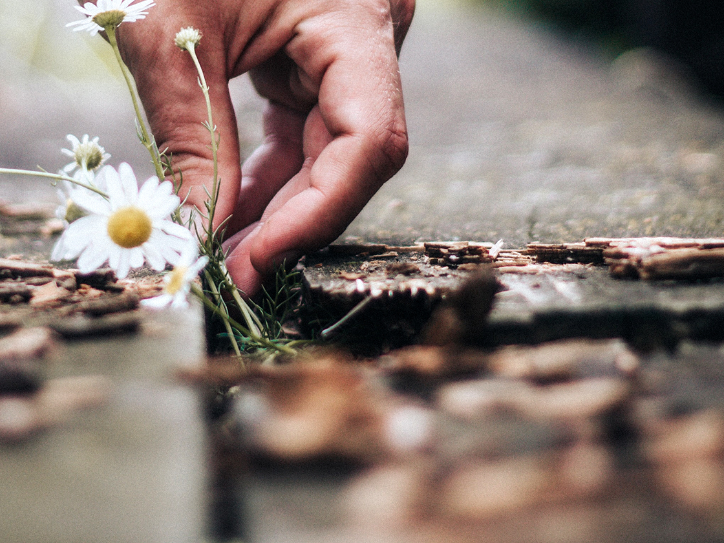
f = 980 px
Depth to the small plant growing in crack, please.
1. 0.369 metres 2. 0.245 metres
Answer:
2. 0.245 metres
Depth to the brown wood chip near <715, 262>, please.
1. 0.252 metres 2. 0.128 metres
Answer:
1. 0.252 metres
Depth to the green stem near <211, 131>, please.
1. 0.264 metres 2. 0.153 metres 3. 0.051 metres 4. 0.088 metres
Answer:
1. 0.264 metres
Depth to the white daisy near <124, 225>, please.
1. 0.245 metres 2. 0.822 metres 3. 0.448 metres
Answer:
1. 0.245 metres
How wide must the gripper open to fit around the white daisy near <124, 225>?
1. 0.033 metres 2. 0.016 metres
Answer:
1. 0.033 metres
